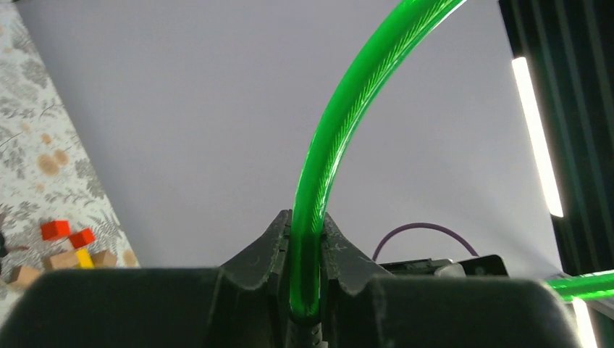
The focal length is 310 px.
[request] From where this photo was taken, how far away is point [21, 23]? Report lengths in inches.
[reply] 23.9 inches
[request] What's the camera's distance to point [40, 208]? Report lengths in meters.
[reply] 0.488 meters
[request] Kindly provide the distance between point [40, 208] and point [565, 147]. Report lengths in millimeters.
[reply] 2676 millimeters
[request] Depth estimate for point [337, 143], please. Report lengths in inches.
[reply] 4.0 inches
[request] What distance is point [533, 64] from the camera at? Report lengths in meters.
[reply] 2.050 meters
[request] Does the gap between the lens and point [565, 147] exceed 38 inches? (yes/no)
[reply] Yes
